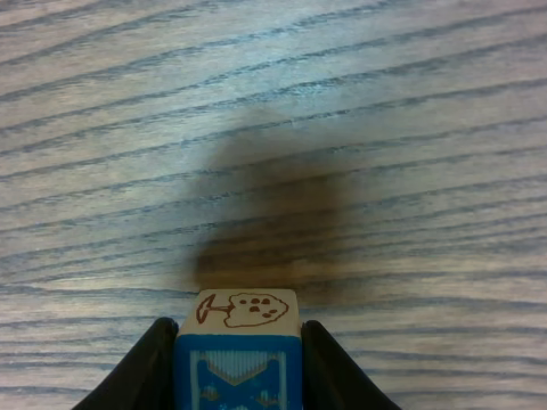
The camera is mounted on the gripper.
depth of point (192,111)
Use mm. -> Approx. 108 mm
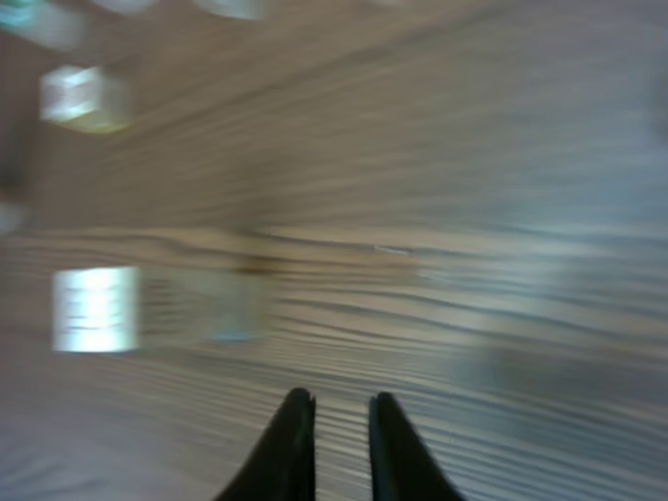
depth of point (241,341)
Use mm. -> Approx. 251 mm
